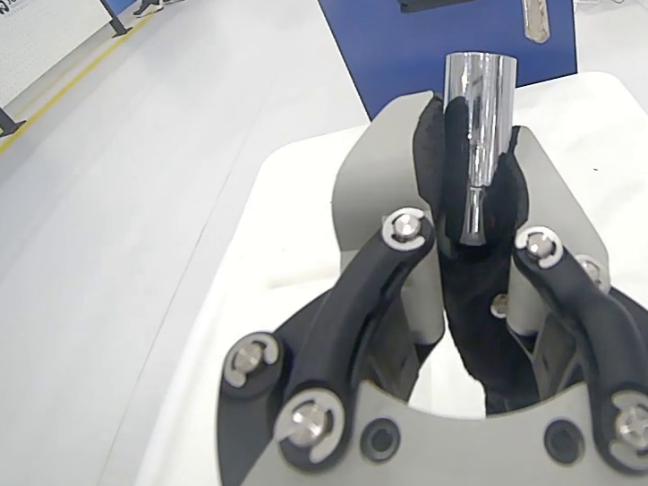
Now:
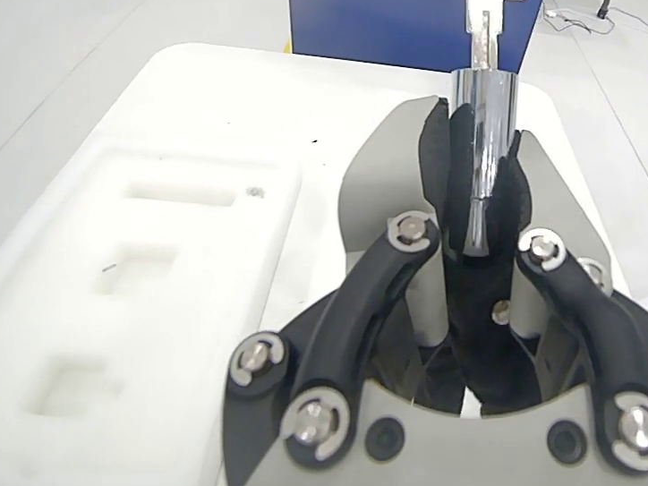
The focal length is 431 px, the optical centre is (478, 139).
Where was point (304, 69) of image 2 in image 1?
hidden
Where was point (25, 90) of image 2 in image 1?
[188, 224]
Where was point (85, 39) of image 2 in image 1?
[221, 167]
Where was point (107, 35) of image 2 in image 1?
[236, 157]
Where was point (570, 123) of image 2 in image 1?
out of view
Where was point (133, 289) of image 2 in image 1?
hidden
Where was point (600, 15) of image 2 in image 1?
out of view
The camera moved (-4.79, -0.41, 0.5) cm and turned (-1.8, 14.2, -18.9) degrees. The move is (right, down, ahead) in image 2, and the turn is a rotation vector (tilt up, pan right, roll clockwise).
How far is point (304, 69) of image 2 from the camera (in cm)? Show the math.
Same point in image 1: hidden, so can't triangulate
Depth by eye: about 63.9 cm
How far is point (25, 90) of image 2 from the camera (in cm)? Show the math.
Same point in image 1: (188, 224)
Lens distortion: too large to triangulate
Depth by eye: about 122.4 cm
